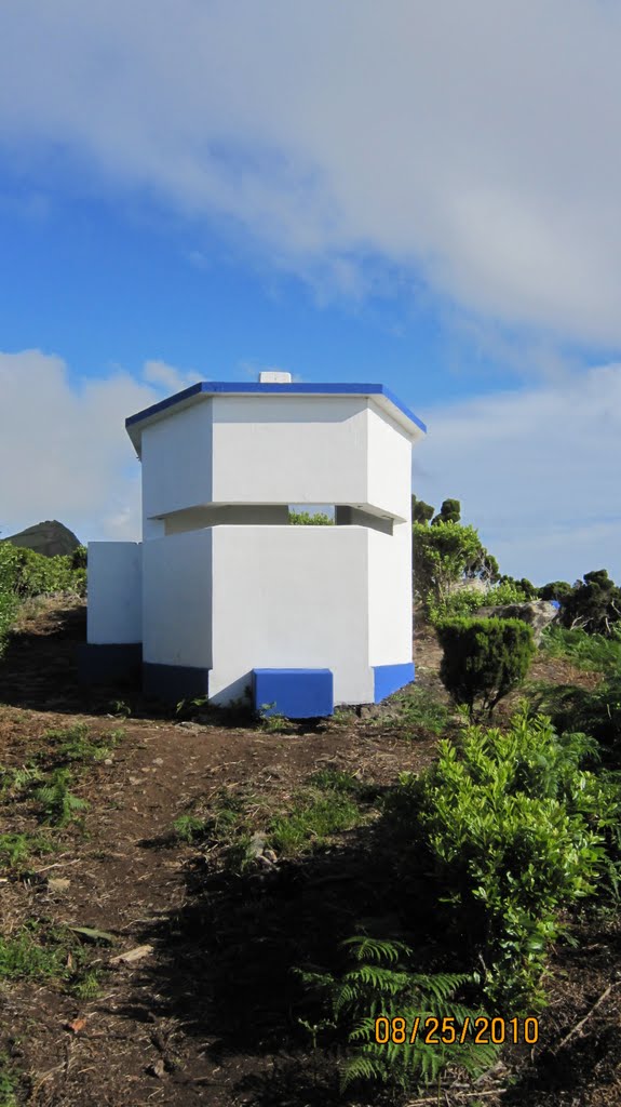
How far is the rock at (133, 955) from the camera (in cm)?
501.6
